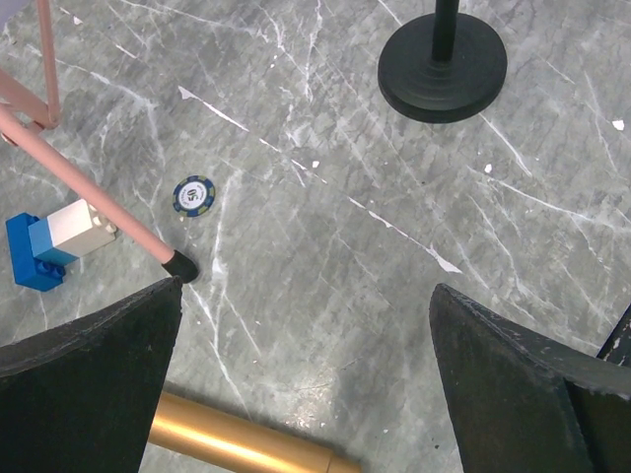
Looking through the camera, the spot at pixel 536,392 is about 2.9 in away.
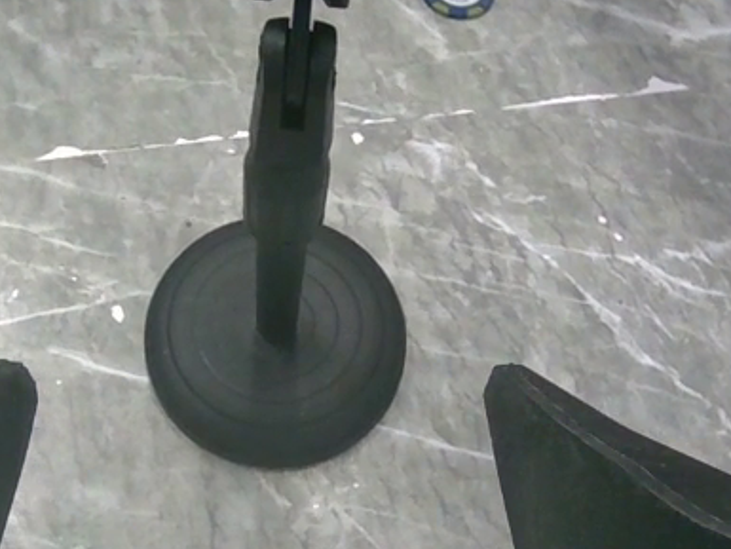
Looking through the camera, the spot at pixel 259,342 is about 13.2 in away.
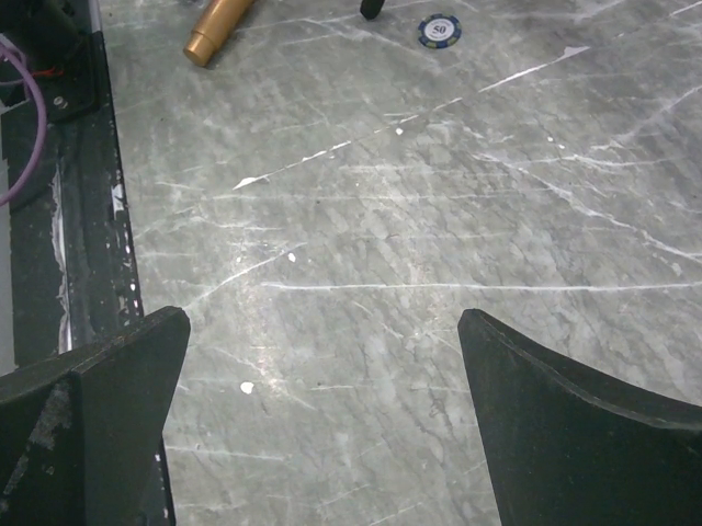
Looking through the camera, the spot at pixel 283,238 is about 15.5 in away.
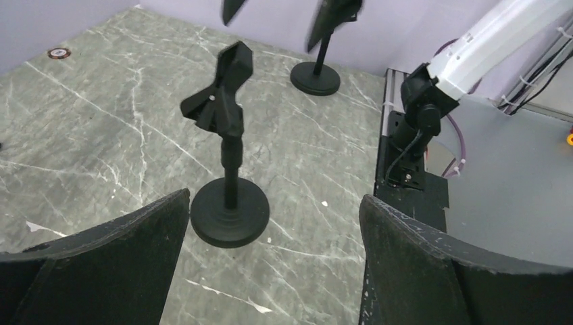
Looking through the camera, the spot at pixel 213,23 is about 30.9 in away.
